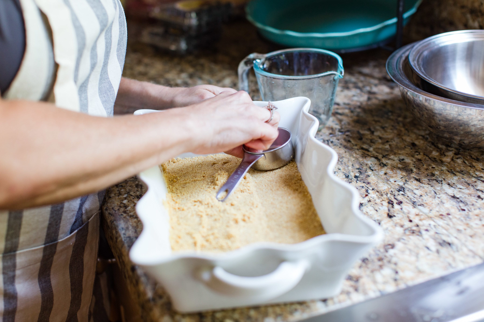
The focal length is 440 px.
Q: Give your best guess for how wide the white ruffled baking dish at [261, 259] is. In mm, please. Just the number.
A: 233
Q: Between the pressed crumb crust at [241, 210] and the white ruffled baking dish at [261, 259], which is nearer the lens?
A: white ruffled baking dish
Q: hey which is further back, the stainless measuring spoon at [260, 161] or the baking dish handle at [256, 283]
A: stainless measuring spoon
